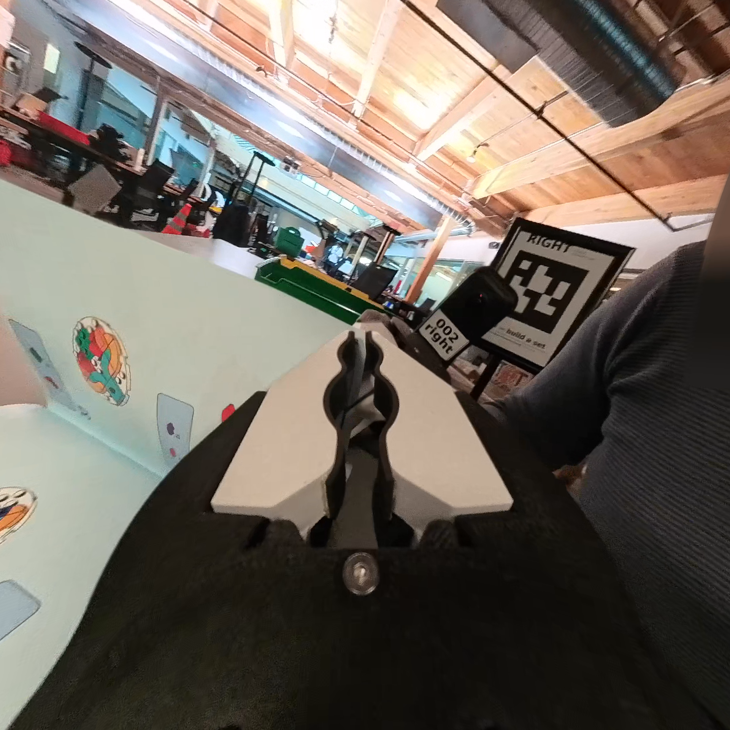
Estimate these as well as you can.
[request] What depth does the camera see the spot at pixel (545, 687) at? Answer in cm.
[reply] 4
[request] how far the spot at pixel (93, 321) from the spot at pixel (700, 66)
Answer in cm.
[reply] 406
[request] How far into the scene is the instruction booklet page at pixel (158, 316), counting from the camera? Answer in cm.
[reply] 14
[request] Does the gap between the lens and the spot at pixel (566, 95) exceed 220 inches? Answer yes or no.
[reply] No.
